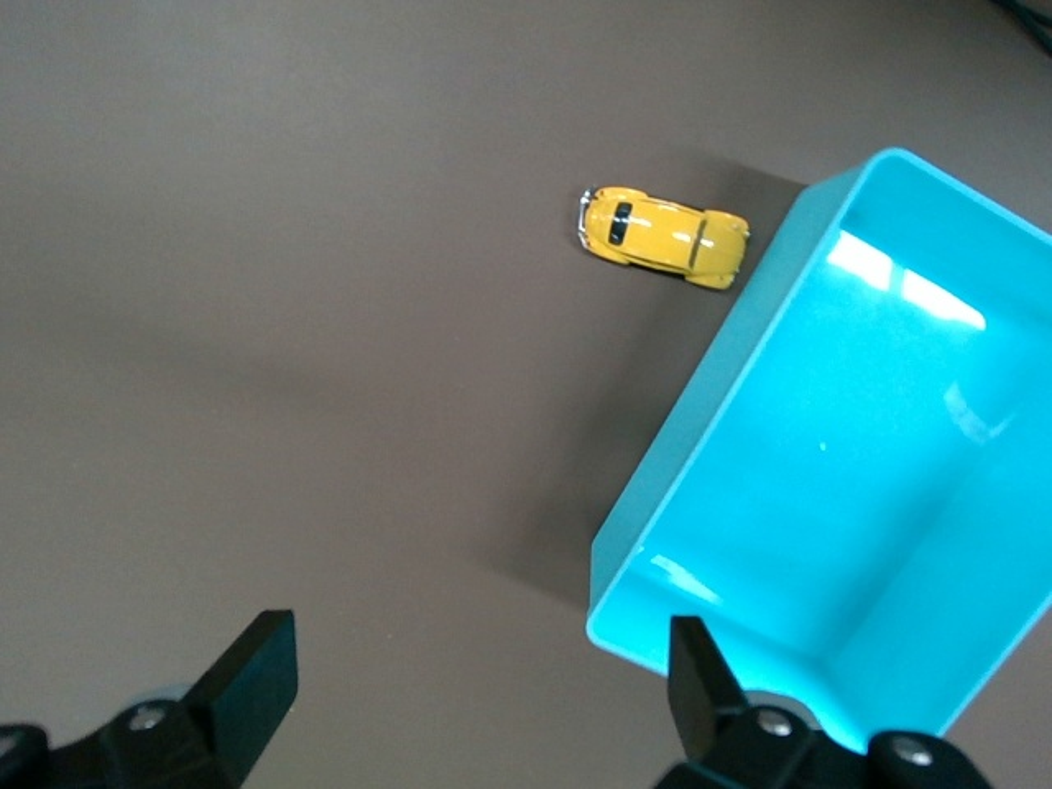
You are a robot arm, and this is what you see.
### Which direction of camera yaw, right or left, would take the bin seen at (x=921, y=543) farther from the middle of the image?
left

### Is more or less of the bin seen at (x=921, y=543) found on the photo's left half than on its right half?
less

